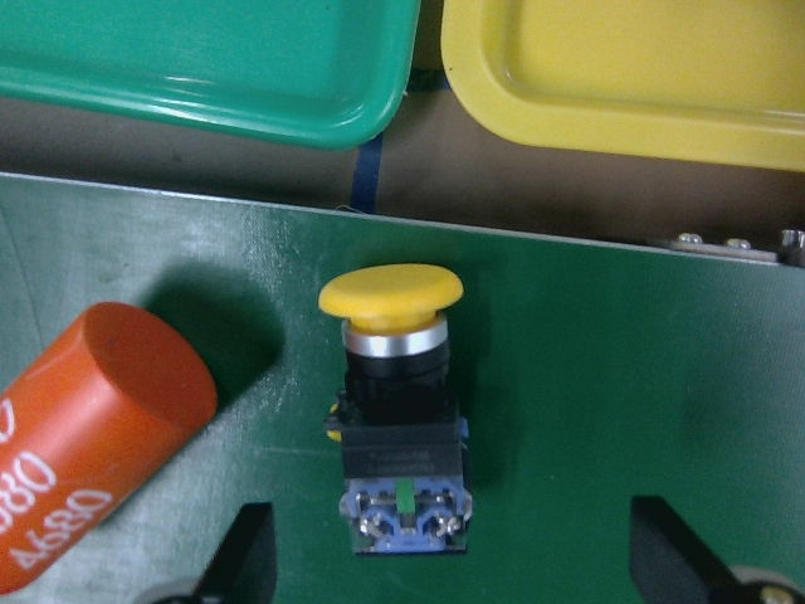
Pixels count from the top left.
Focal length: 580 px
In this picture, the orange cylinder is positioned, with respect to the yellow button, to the left.
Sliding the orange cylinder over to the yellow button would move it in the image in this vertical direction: up.
